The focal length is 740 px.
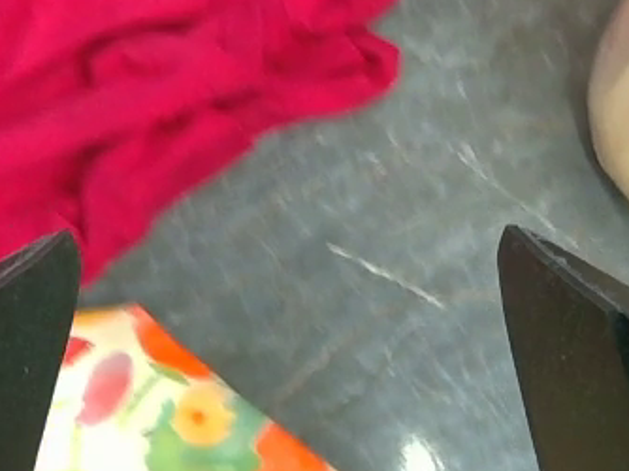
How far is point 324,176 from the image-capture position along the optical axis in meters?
0.403

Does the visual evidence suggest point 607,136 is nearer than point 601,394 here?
No

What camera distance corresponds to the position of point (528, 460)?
38.7 centimetres

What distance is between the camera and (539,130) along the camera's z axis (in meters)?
0.436

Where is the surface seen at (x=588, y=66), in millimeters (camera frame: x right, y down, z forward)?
(171, -105, 454)

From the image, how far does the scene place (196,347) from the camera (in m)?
0.369

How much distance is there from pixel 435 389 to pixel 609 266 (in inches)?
4.93

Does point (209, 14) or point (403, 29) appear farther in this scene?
point (403, 29)

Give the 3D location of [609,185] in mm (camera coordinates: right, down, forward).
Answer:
(173, -30, 435)

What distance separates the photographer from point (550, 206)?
424 millimetres

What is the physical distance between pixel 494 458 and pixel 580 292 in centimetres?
29.3

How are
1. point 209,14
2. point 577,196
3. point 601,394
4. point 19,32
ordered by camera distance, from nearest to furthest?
1. point 601,394
2. point 19,32
3. point 209,14
4. point 577,196

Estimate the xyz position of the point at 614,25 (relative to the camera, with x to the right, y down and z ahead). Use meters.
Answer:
(0.183, -0.128, 0.441)

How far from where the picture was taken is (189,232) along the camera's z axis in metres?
0.382

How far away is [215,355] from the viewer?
14.57 inches

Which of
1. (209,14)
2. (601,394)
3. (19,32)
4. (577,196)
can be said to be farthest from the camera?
(577,196)

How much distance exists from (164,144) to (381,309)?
140mm

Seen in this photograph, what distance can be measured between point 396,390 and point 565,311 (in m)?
0.273

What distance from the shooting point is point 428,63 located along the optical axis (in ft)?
1.421

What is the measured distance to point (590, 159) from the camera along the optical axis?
0.437 metres

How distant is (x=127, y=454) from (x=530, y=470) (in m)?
0.200

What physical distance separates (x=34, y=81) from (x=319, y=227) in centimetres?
16.5

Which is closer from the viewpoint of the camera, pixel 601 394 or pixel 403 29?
pixel 601 394
